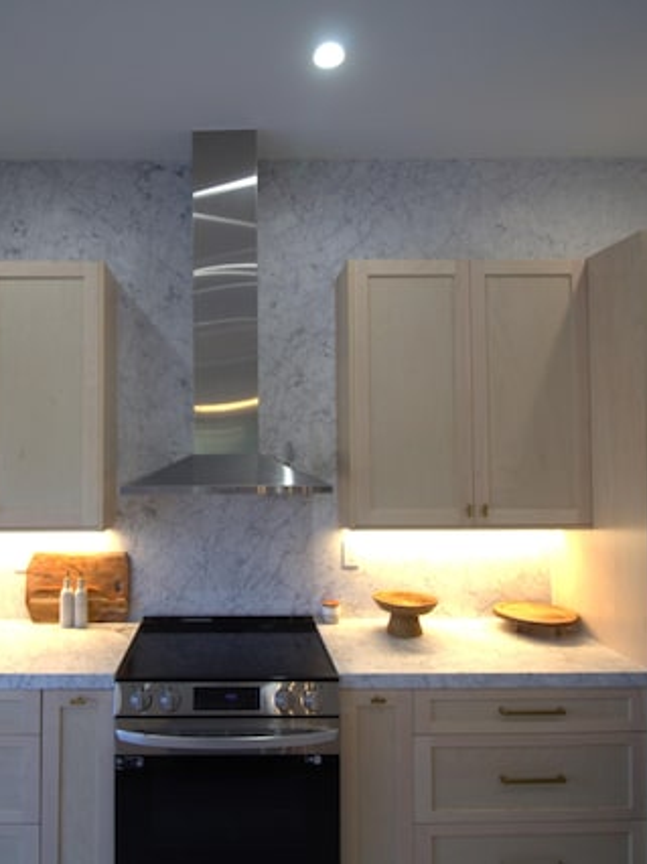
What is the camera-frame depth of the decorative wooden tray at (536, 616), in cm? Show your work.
Edges: (492, 612), (581, 623)
Real span parallel to the image plane: about 34.2 cm
Span in the image = sqrt((581 - 492)^2 + (623 - 612)^2) = 90 px
Focal length: about 560 px
Distance = focal length * real span / span in the image = 560 * 34.2 / 90 = 212.8 cm
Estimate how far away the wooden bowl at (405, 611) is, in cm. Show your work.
Edges: (373, 599), (437, 599)
Real span parallel to the image plane: about 24.7 cm
Span in the image = 437 - 373 = 64 px
Distance = focal length * real span / span in the image = 560 * 24.7 / 64 = 216.1 cm
